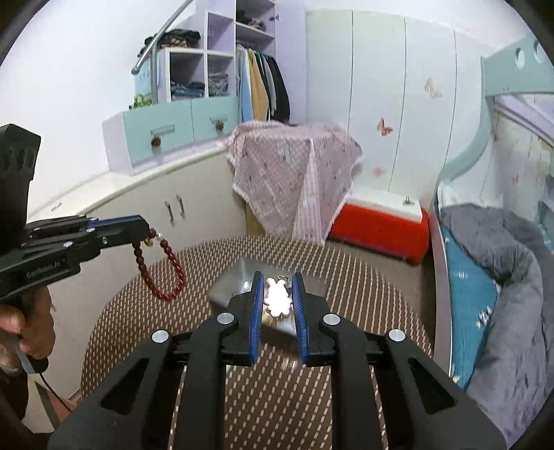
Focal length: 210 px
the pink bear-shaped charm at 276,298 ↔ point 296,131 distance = 117.7 centimetres.
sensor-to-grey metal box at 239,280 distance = 28.4 centimetres.
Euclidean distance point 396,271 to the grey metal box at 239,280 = 133.9 centimetres.
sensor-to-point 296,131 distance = 113.5 centimetres.
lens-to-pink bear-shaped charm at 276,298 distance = 11.9 centimetres.
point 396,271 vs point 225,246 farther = Point 396,271.
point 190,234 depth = 101.1 centimetres.
